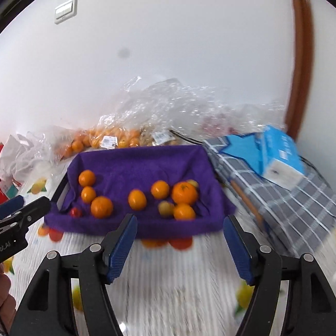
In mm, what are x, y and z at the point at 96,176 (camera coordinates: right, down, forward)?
(-174, 20, 358)

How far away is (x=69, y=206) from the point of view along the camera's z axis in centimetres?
28.2

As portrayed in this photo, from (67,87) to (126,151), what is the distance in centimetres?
35.6

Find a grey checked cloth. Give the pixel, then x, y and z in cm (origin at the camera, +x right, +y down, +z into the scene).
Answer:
[293,201], at (25.5, 6.6, 24.6)

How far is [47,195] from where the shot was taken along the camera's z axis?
1.052ft

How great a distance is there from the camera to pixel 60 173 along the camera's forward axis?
1.267 feet

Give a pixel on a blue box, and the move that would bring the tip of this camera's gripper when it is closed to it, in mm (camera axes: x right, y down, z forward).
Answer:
(280,158), offset (205, -65, 125)

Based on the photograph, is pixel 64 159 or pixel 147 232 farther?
pixel 64 159

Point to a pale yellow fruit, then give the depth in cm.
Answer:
[165, 208], 25.4 cm

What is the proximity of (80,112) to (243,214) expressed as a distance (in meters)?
0.580

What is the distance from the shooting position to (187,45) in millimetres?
372

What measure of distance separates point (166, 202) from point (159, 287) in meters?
0.137

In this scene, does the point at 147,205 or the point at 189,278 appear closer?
the point at 189,278

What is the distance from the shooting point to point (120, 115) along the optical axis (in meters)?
0.471

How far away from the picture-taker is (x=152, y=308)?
14.9cm

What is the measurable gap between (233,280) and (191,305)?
70 mm

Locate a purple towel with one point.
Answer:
(146, 159)

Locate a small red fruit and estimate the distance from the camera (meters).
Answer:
(76, 212), 0.252 meters

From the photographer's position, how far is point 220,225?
22.8 centimetres

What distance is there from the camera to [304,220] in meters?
0.200

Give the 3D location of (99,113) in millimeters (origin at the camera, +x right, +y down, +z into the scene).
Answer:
(-237, -187, 492)

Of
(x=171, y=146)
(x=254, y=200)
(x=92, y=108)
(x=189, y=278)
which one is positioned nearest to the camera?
(x=189, y=278)
